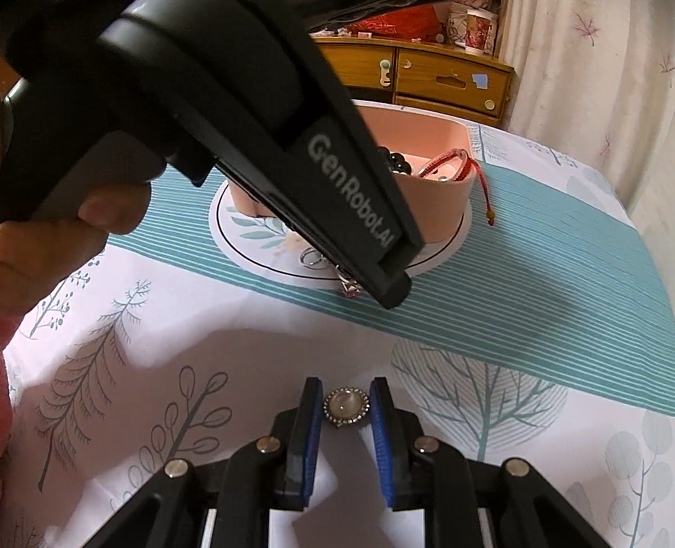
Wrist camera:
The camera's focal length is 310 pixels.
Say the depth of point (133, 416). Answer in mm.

The camera sees point (133, 416) at a depth of 116 mm.

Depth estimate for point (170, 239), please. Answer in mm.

Seen from the camera, point (170, 239) lies at a depth of 203 mm.

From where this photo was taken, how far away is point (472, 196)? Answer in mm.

Point (472, 196) lies at roughly 231 mm from the camera.

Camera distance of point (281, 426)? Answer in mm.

The distance between the camera and point (281, 426) comes out to 88 mm.

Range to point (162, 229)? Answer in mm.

By my estimate, point (162, 229) is 212 mm from the camera.

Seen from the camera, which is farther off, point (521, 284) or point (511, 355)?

Checking point (521, 284) against point (511, 355), the farther from the camera turns out to be point (521, 284).

